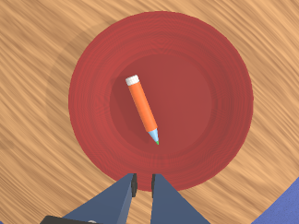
Give the depth of the plate near (x=176, y=92) relative to the camera. -> 238 millimeters
Please report the distance between the lens and the marker near (x=142, y=106). -> 230 millimeters
What's the z-distance of point (x=279, y=47) from the camera? -> 217 millimeters
Measure the straight-line distance from point (x=222, y=90) to the plate near (x=176, y=92). -> 54 millimeters
Which is closer: point (x=222, y=90), point (x=59, y=209)? -> point (x=222, y=90)
Depth reading at point (x=185, y=196)? -> 276 millimeters
